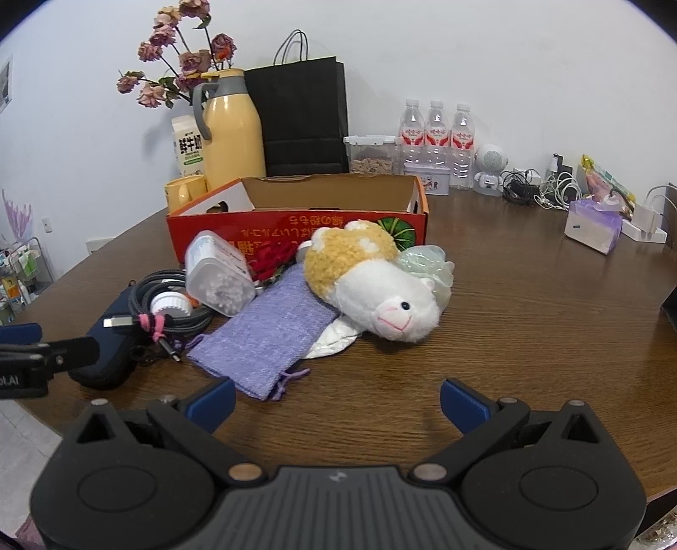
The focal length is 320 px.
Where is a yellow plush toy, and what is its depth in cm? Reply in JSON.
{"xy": [349, 266], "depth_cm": 23.2}
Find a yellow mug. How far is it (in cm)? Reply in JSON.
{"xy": [184, 190], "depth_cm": 55.3}
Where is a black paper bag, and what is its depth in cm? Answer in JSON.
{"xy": [299, 100], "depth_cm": 60.9}
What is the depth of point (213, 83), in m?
0.48
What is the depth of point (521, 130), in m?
0.62
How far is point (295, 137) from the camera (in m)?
0.66
